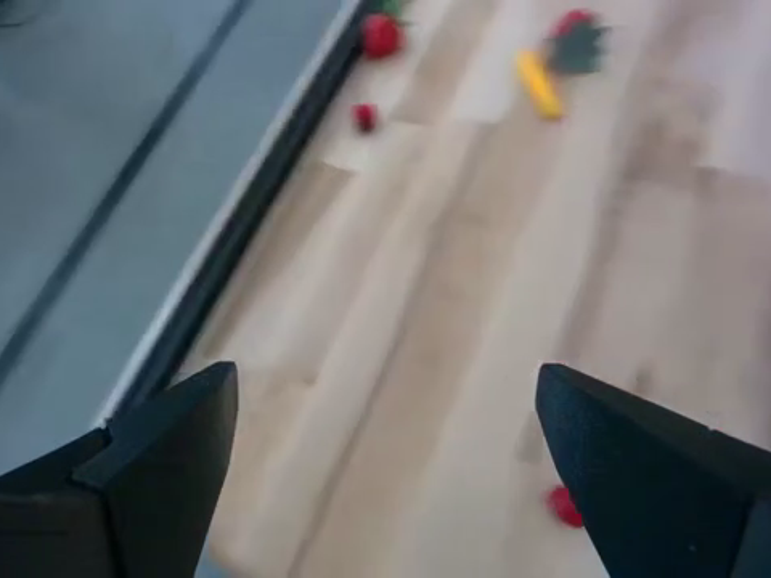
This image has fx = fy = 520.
### With a reach of 30 inches from the fingertips, would the gripper be able to touch the red cherry at (x=381, y=29) without moving the arm? True or false?
true

### So if the red ball at (x=363, y=111) were to go to where the red cherry at (x=381, y=29) is, what's that move in the camera's left/right, up/down and forward/back? Roughly is fine.
right by 1 inch / up by 3 inches / forward by 1 inch

